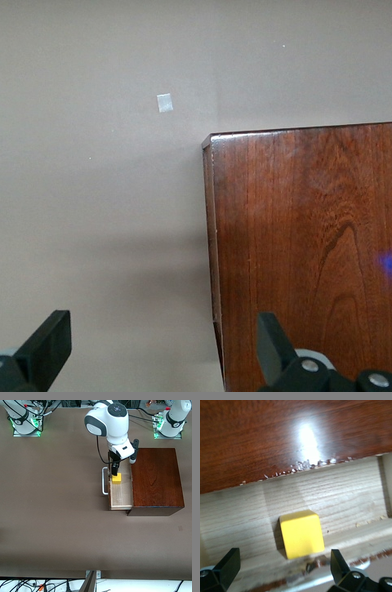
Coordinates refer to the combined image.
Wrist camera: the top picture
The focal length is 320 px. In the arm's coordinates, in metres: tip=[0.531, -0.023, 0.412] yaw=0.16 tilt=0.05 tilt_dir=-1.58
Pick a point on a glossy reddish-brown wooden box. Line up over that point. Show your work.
Glossy reddish-brown wooden box: at (321, 246)
Going straight down, the gripper lands at: (181, 201)
Offset right in the picture ≈ 0.171 m
Offset up in the picture ≈ -0.028 m
Picture right, in the arm's axes = (cos(yaw), sin(yaw)) = (cos(0.16), sin(0.16)) = (0.987, 0.159)
Picture up, in the arm's axes = (-sin(yaw), cos(yaw)) = (-0.159, 0.987)
Move = offset right × picture right + offset up × picture up = 0.171 × (0.987, 0.159) + (-0.028) × (-0.159, 0.987) = (0.173, 0.000) m
Target = tip + move = (0.531, -0.023) + (0.173, 0.000) = (0.704, -0.023) m
Length of the move = √(0.173² + 0.000²) = 0.173 m
Lined up before the move (within 0.02 m)? 0.173 ≥ 0.02, so no
